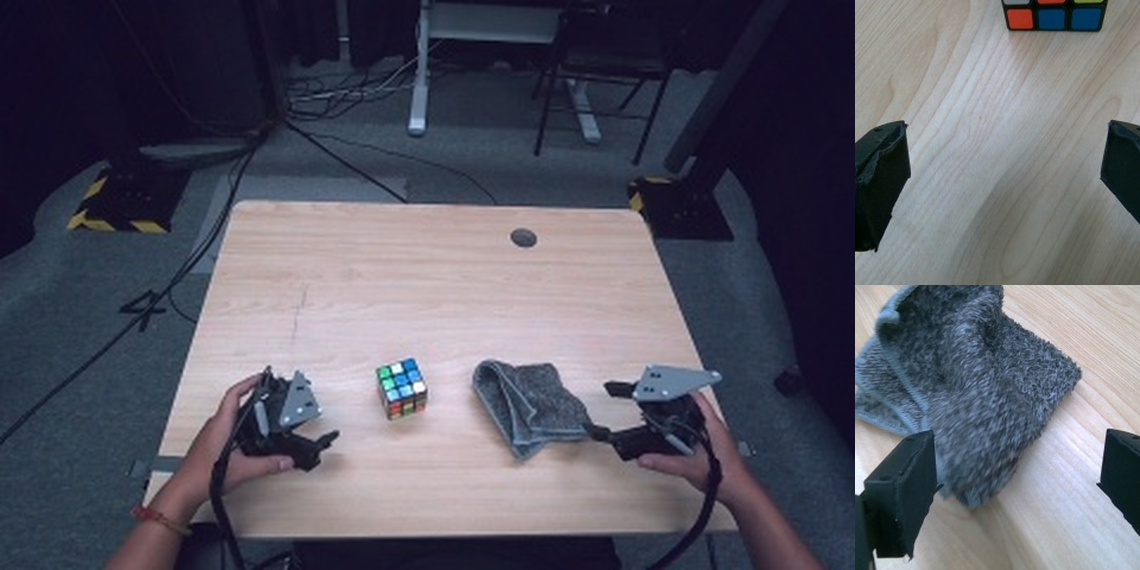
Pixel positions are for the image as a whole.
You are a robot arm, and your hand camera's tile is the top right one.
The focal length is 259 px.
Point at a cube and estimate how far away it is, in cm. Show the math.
Position in the image: (1054, 13)
Opposite edges: (1005, 16), (1103, 16)
Size in the image = 1103 - 1005 = 98 px
Actual size ~ 5.6 cm
Distance = focal length * actual size / size in the image = 259 * 5.6 / 98 = 14.8 cm
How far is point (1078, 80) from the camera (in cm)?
14.3
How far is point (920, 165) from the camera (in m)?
0.15
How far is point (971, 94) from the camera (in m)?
0.16
